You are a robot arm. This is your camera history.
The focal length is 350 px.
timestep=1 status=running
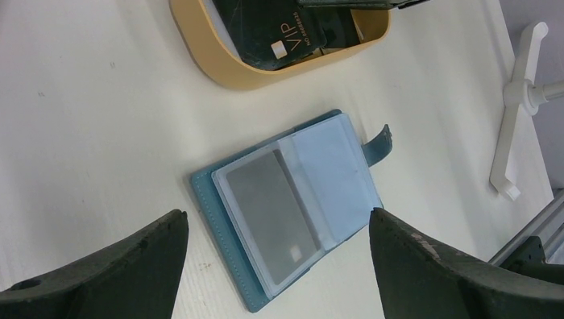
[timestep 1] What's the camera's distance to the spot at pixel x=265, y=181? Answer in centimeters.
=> ~24.9 cm
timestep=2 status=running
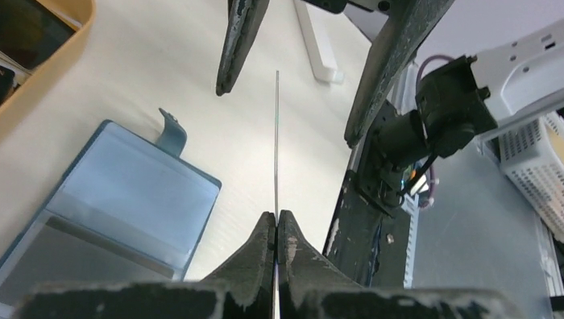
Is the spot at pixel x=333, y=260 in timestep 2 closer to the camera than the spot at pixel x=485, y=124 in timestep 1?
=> yes
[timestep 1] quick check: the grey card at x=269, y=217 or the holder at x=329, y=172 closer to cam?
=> the grey card
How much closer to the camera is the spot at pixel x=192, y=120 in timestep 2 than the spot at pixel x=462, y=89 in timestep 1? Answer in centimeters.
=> 14.7 cm
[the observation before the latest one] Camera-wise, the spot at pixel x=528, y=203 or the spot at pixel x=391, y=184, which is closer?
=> the spot at pixel x=391, y=184
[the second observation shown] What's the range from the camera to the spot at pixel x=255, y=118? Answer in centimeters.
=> ~36.3 cm
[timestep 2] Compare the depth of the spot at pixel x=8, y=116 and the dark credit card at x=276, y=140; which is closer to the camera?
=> the spot at pixel x=8, y=116
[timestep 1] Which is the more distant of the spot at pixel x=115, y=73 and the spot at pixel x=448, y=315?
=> the spot at pixel x=115, y=73
